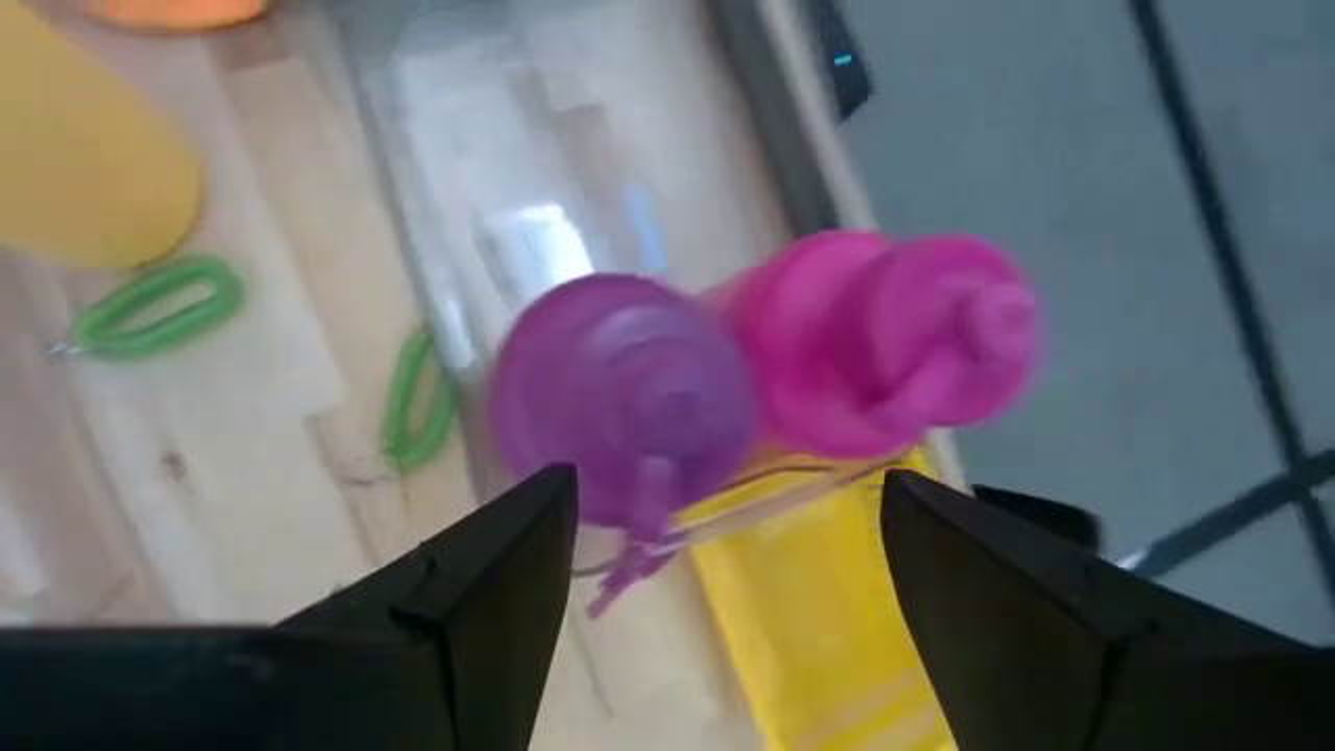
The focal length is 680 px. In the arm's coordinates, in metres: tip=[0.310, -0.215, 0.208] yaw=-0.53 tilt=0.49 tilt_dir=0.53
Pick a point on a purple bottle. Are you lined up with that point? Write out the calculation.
Purple bottle: pixel (622, 397)
Spot straight below the gripper: (669, 474)
Error right in the picture ≈ -0.009 m
Error up in the picture ≈ 0.017 m
Picture right, in the arm's axes = (cos(yaw), sin(yaw)) = (cos(-0.53), sin(-0.53)) = (0.863, -0.506)
Picture up, in the arm's axes = (-sin(yaw), cos(yaw)) = (0.506, 0.863)
Move = error right * picture right + error up * picture up = -0.009 * (0.863, -0.506) + 0.017 * (0.506, 0.863) = (0.001, 0.019) m
New position = tip + move = (0.310, -0.215) + (0.001, 0.019) = (0.311, -0.196) m
Length of the move = sqrt(0.001^2 + 0.019^2) = 0.019 m
Lined up (within 0.02 m)? 0.019 < 0.02, so yes
